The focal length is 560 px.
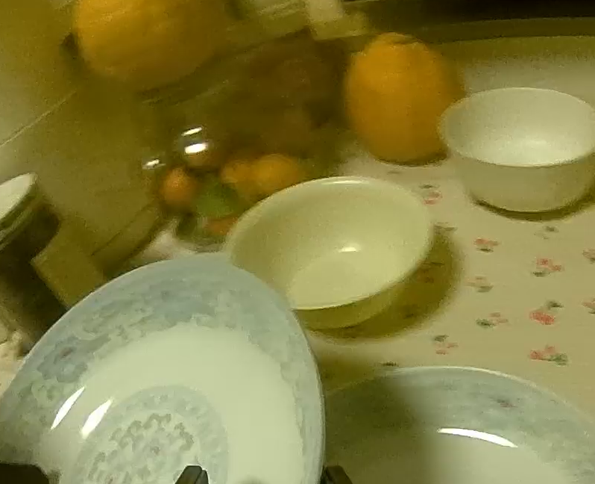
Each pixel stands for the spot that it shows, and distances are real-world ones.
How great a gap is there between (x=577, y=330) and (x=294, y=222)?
0.590ft

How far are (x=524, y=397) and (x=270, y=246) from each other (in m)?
0.180

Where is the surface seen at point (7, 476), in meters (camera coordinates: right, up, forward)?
(-0.116, -0.089, 0.185)

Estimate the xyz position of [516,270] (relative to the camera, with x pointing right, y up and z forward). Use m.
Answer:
(0.127, -0.013, 0.308)

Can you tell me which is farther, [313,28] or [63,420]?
[313,28]

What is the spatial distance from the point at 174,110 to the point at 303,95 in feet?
0.425

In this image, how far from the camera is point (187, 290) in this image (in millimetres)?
200

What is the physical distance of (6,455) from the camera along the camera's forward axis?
213 mm

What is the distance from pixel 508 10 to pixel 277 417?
41.0 centimetres

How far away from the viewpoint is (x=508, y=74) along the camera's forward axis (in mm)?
450

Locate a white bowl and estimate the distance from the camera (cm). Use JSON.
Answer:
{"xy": [523, 147], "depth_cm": 38.2}

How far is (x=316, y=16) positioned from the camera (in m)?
0.470

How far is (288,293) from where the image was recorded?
0.341 m

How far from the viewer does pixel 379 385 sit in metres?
0.238

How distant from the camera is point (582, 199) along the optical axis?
340 mm

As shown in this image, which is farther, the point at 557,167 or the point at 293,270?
the point at 293,270

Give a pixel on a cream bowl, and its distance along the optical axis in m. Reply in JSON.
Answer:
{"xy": [329, 248], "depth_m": 0.354}

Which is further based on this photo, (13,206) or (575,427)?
(13,206)

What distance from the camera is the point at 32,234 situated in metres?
0.310
